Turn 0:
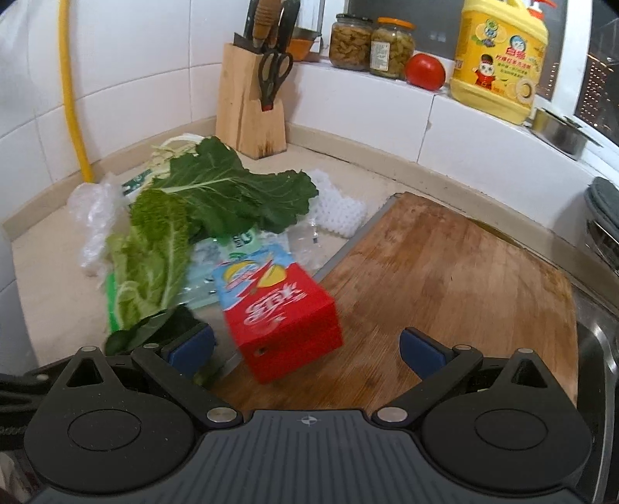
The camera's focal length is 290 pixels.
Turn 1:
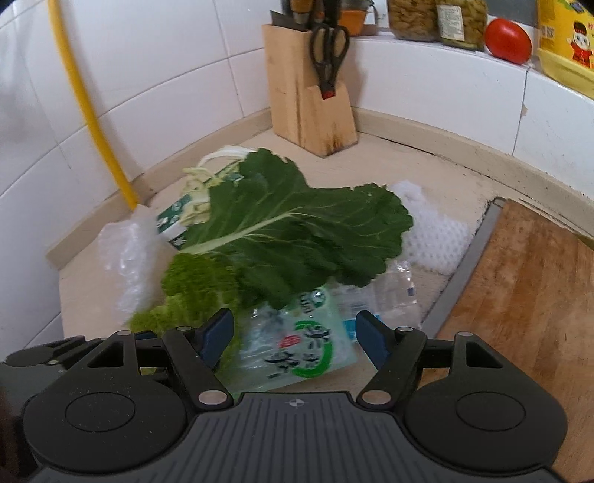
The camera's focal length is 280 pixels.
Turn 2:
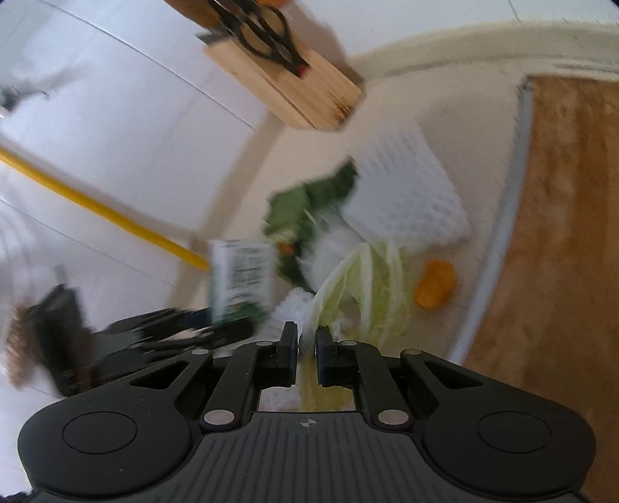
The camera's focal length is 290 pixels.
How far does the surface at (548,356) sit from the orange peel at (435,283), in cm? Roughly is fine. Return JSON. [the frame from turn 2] {"result_cm": 9}
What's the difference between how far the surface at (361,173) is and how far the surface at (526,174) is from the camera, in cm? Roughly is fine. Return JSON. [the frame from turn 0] {"result_cm": 15}
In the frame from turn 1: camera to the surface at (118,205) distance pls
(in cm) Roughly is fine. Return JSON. {"result_cm": 39}
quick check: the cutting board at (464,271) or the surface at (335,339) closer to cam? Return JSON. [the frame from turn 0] {"result": "surface at (335,339)"}
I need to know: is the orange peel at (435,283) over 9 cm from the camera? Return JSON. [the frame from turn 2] {"result": true}
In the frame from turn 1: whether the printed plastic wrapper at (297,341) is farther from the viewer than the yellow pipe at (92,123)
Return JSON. {"result": false}
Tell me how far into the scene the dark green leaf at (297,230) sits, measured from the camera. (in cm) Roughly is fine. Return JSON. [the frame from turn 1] {"result_cm": 21}
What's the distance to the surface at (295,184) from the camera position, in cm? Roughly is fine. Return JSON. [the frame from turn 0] {"result_cm": 33}
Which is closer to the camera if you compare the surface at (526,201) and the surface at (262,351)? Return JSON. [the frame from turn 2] {"result": "surface at (262,351)"}
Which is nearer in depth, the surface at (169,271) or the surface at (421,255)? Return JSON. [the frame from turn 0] {"result": "surface at (169,271)"}
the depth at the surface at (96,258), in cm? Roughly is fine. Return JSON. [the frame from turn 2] {"result_cm": 40}
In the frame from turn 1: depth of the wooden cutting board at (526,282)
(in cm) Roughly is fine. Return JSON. {"result_cm": 18}
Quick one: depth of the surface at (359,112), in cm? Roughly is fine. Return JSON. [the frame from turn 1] {"result_cm": 43}
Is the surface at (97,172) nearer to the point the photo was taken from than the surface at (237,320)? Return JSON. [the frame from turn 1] {"result": false}
